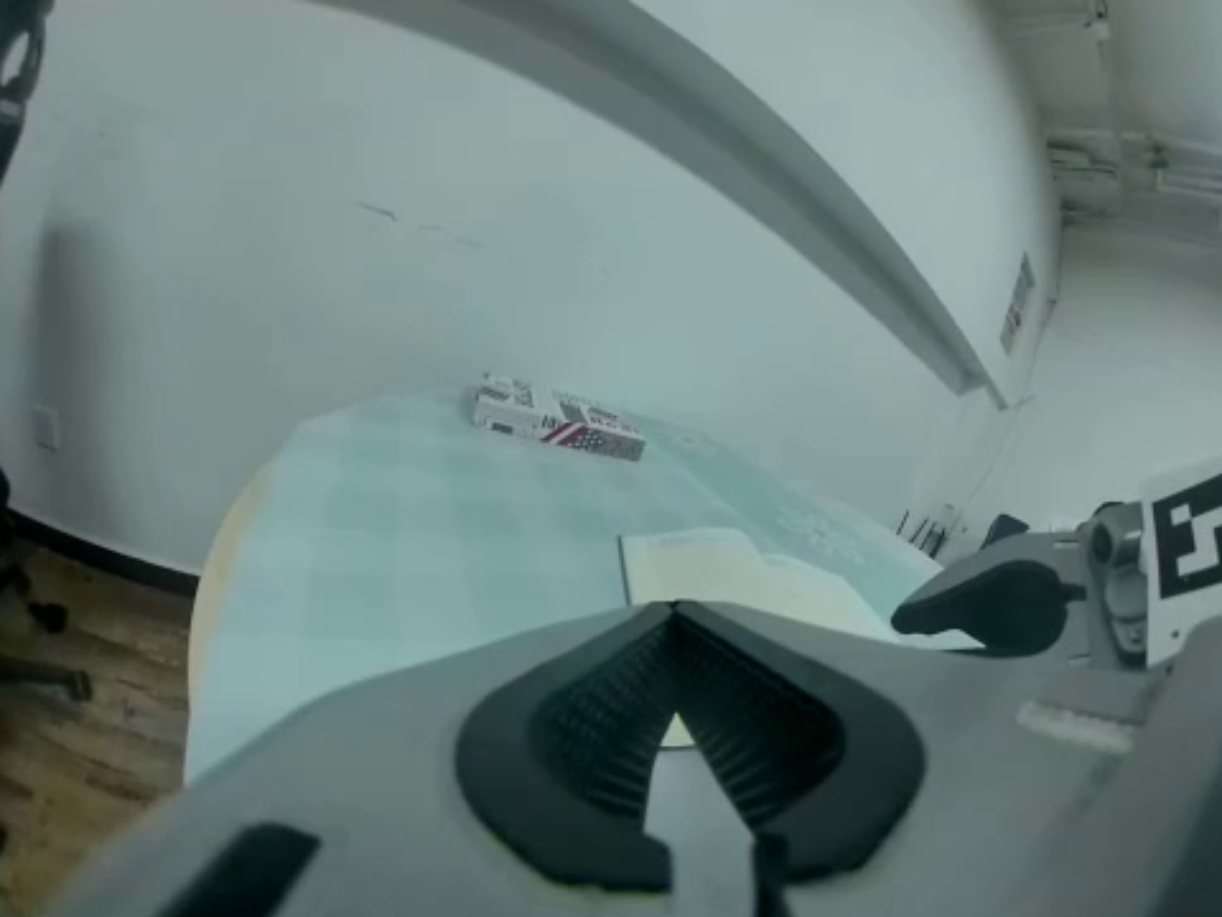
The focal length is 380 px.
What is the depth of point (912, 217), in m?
0.99
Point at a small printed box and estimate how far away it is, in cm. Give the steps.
Position in the image: (523, 408)
Opposite edges: (478, 399), (642, 436)
Size in pixels = √((642 - 478)² + (436 - 399)²) = 168 px
True size ≈ 24.7 cm
Depth = focal length × true size / size in pixels = 380 × 24.7 / 168 = 55.9 cm
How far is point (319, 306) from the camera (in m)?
0.57
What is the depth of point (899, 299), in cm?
134.6
